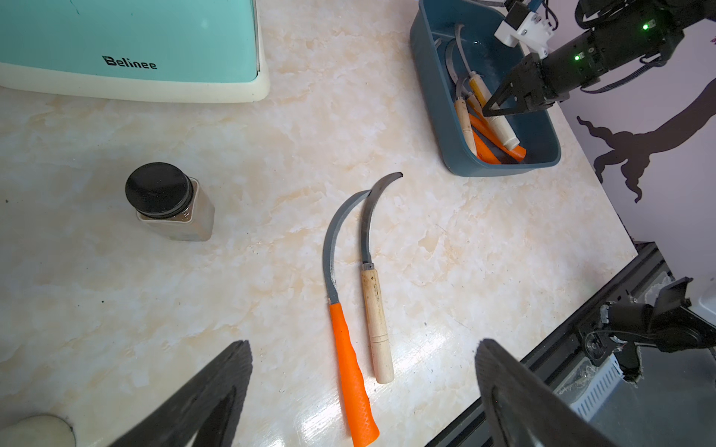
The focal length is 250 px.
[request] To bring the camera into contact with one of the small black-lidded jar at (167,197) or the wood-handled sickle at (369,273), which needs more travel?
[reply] The wood-handled sickle
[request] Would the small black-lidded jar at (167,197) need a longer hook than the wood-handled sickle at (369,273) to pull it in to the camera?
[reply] No
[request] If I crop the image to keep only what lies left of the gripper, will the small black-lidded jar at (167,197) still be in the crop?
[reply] Yes
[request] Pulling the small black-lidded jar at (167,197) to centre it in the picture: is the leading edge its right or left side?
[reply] Right
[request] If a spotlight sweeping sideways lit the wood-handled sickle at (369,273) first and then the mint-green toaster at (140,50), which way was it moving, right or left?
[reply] Left
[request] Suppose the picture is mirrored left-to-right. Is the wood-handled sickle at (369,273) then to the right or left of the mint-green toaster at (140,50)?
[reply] Left
